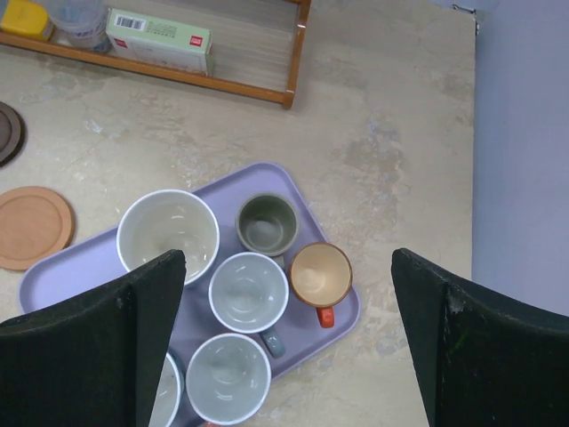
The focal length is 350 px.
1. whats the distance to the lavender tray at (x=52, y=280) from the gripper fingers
32.2 centimetres
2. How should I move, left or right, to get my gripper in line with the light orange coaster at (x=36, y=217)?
left
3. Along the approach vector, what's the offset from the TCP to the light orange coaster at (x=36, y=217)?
14.9 centimetres
